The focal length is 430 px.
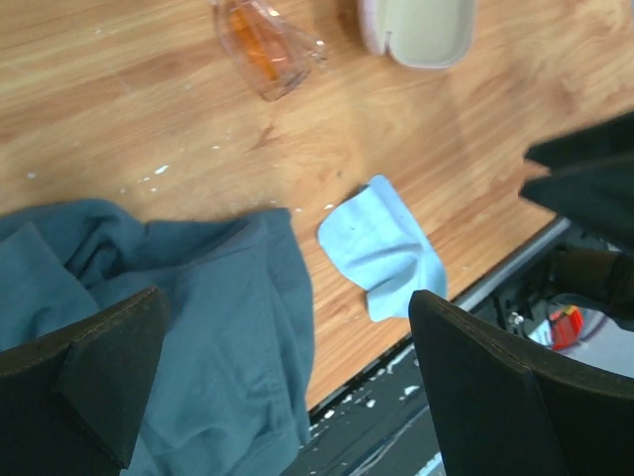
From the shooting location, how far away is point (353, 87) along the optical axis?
12.91 inches

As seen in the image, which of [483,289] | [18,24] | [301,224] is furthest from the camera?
[483,289]

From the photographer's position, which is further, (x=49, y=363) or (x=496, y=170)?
(x=496, y=170)

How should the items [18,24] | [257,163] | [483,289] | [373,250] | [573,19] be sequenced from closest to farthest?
[18,24]
[257,163]
[373,250]
[483,289]
[573,19]

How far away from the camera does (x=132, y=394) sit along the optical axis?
0.11 meters

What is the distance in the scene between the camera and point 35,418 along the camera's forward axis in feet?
0.23

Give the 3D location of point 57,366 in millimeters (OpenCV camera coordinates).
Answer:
(-50, 25, 78)

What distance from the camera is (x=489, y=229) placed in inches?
16.77

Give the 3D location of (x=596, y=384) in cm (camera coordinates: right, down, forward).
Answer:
(4.6, 2.4, 7.2)

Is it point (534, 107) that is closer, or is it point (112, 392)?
point (112, 392)

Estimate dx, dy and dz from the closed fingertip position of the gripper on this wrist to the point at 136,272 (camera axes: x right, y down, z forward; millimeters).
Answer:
(-91, -1, 86)

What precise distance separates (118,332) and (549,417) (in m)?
0.09

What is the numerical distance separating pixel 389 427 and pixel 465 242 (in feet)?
0.60

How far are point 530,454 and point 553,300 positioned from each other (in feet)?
1.47

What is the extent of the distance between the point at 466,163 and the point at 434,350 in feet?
1.01

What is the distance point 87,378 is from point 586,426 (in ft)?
0.30

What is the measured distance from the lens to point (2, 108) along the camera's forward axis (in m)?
0.21

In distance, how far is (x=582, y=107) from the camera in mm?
490

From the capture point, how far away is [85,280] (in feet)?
0.73

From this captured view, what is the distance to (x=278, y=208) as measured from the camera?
11.29 inches

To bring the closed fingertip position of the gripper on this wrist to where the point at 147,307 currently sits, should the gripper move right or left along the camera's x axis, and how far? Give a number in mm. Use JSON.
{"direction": "left", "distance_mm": 40}

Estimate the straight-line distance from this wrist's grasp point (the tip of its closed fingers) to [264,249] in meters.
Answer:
0.13

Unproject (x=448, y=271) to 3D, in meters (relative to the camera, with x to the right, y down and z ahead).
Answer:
(0.120, 0.031, 0.401)

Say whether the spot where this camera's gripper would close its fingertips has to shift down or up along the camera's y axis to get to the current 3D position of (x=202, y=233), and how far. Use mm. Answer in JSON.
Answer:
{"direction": "up", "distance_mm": 23}

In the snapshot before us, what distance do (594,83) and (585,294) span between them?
24.1 centimetres

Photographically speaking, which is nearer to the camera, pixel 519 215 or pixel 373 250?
pixel 373 250

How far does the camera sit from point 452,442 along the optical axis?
112mm
